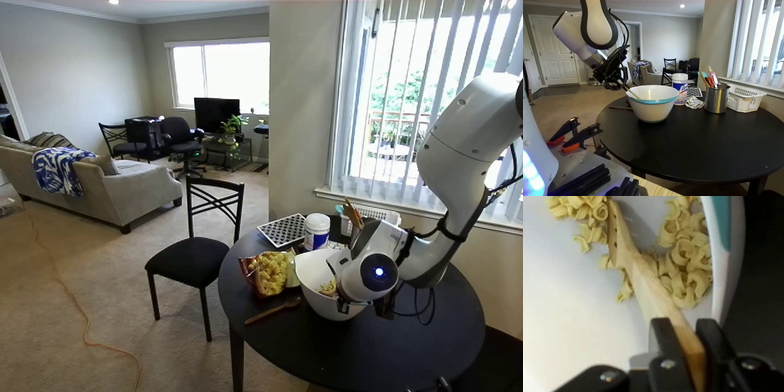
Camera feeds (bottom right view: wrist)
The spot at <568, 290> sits 409 mm from the camera.
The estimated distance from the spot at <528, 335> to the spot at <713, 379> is 279 mm.
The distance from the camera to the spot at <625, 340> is 387 mm.
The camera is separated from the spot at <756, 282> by 365 mm.
